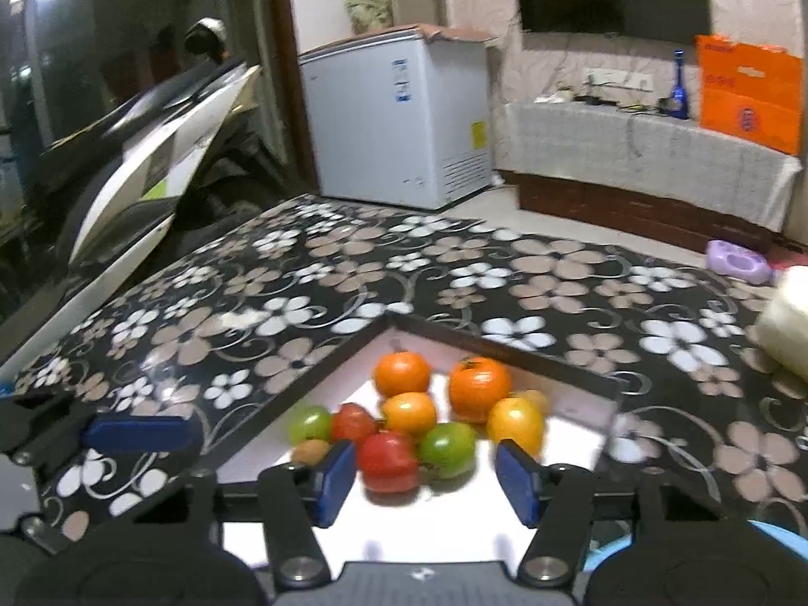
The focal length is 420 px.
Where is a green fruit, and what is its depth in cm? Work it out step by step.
Position in the image: (447, 448)
Edges: (417, 450), (475, 450)
Apparent size = 475 - 417 = 58 px
Real size ≈ 3.1 cm
Depth = focal length · real size / apparent size = 420 · 3.1 / 58 = 22.4 cm
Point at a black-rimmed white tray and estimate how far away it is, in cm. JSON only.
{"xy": [559, 369], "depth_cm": 23.9}
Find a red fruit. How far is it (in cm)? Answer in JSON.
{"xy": [390, 462], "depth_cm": 20.8}
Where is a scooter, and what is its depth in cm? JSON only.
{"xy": [137, 158], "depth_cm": 81.2}
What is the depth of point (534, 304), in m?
0.37
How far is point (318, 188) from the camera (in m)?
2.23
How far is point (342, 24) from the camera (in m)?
1.88
